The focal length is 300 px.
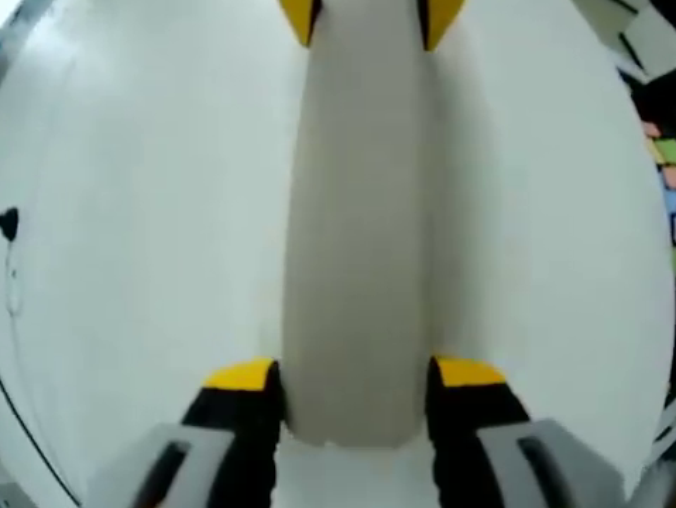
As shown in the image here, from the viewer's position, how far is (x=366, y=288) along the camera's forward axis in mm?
96

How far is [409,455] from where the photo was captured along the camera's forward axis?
118 mm

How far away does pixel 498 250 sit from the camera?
126mm

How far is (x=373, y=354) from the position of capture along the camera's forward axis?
0.306 feet

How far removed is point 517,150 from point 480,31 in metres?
0.097

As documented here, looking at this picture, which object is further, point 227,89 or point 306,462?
point 227,89

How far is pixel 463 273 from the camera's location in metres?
0.127

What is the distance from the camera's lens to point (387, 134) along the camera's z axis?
0.103 m

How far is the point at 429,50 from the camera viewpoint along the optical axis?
0.131 meters

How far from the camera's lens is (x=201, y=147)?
14.6cm

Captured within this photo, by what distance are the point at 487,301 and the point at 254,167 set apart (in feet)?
0.433

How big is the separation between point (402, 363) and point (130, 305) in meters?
0.151

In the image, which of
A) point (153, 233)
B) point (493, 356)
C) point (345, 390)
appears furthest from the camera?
point (153, 233)

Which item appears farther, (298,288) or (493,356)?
(493,356)

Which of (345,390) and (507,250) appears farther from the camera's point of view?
(507,250)

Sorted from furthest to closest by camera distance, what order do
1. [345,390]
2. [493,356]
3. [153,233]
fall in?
[153,233], [493,356], [345,390]

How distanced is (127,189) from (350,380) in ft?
0.554

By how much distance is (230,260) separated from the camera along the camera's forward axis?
0.137 meters

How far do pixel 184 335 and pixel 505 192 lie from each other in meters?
0.181

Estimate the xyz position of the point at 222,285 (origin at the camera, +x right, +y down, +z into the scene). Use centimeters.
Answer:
(-5.7, 1.6, 13.7)

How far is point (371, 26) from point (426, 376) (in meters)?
0.156

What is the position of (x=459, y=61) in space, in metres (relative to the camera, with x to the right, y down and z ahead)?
(0.073, -0.116, 0.139)

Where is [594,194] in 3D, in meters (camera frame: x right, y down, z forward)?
(0.153, -0.032, 0.123)
